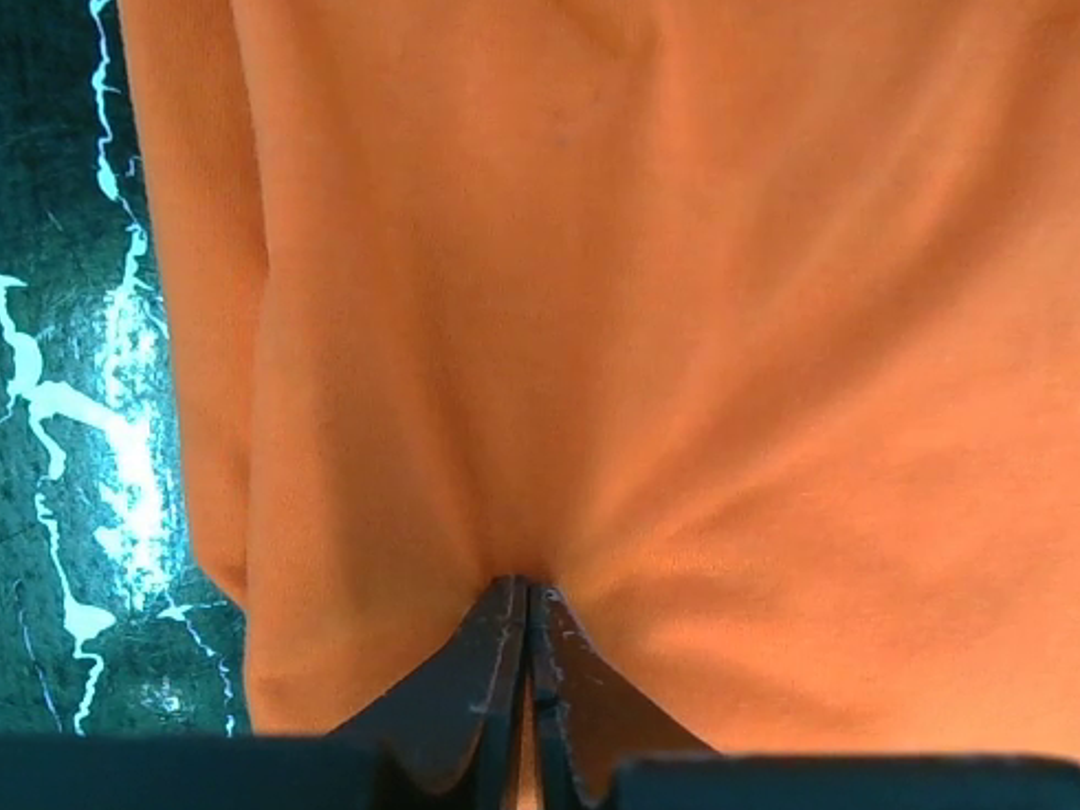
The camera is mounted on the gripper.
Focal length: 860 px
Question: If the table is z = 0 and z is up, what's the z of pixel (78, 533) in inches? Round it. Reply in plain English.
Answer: Its height is 0 inches.

